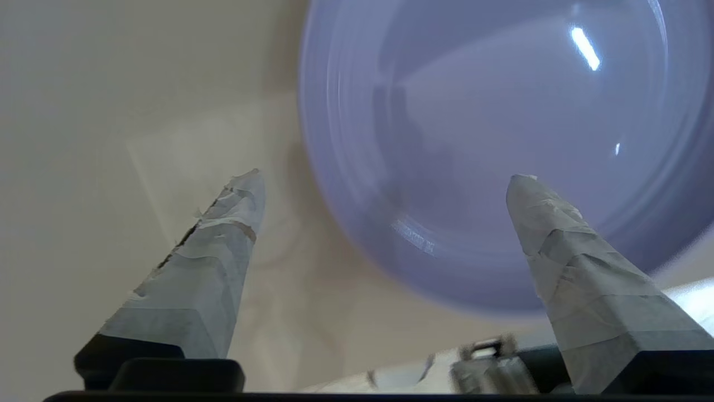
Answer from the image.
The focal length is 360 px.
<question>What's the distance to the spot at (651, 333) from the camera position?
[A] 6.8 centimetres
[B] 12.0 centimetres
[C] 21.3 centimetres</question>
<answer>A</answer>
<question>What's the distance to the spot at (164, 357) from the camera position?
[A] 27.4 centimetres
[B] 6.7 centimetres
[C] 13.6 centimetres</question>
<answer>B</answer>
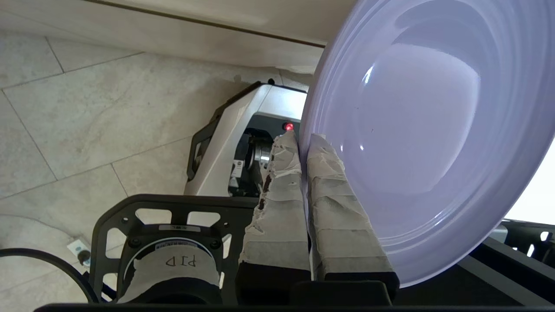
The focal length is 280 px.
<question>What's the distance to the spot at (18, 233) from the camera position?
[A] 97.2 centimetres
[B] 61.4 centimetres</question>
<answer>A</answer>
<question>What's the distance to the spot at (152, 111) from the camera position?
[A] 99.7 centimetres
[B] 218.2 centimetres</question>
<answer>A</answer>
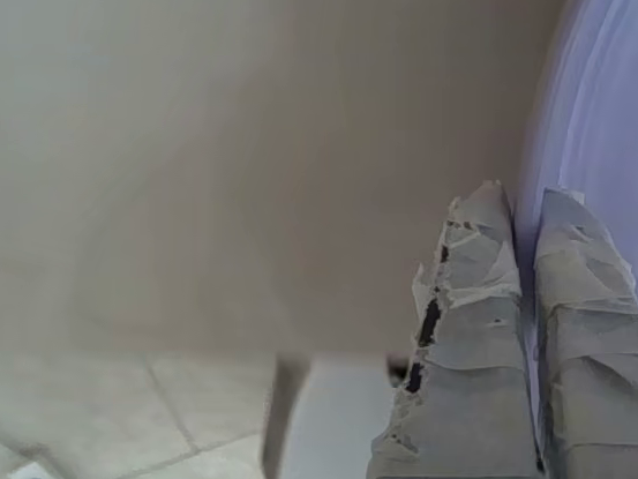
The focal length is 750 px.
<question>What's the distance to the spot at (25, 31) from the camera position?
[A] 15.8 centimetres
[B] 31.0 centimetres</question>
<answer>A</answer>
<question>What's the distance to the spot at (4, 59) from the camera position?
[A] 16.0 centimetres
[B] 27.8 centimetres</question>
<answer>A</answer>
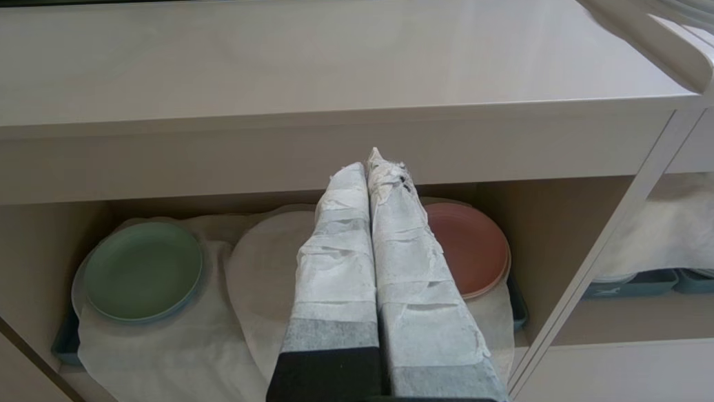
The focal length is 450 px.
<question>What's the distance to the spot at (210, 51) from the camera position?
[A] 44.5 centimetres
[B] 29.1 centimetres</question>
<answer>A</answer>
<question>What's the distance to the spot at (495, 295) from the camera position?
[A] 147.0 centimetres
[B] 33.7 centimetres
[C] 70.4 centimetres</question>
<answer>C</answer>
